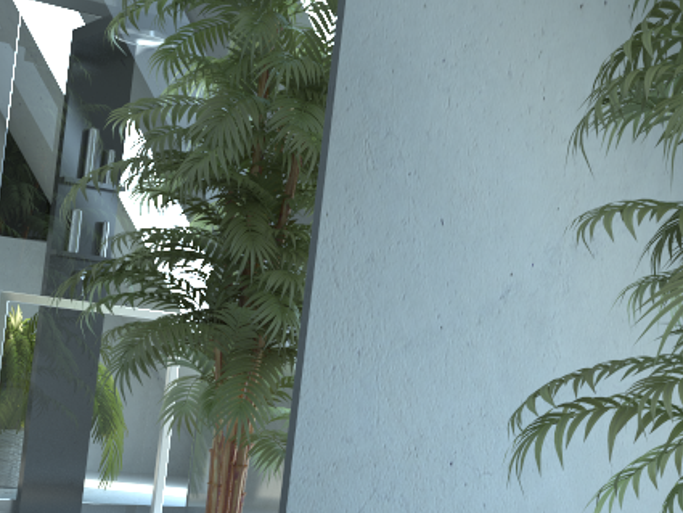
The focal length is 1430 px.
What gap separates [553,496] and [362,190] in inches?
33.1

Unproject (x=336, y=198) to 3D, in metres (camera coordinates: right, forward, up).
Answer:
(-0.01, 2.93, 0.12)

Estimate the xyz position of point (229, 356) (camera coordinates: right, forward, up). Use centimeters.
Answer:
(-22, 283, -20)

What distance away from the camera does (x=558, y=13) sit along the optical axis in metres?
3.21

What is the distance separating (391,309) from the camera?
9.80 ft

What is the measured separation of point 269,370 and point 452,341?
1.40 ft

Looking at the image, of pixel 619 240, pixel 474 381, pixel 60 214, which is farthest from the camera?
pixel 619 240

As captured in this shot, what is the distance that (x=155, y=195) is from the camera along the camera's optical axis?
2761 mm

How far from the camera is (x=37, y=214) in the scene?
2.66 meters

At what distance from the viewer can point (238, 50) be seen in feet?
9.34

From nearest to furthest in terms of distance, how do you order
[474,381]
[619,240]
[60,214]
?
[60,214] → [474,381] → [619,240]

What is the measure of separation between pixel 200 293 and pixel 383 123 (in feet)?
1.74

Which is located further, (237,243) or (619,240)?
(619,240)

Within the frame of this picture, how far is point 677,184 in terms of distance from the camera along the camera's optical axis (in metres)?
3.38

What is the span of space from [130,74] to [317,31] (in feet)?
1.33

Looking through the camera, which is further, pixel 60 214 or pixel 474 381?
pixel 474 381

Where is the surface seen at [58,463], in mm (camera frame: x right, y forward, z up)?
(-511, 2665, -380)

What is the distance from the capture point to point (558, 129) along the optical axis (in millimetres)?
3204

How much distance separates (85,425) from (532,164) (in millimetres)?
1135

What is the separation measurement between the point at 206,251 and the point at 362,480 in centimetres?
57

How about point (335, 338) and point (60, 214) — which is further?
point (335, 338)

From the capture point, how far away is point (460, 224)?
3075 mm

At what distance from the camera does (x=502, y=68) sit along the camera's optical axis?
10.3 ft
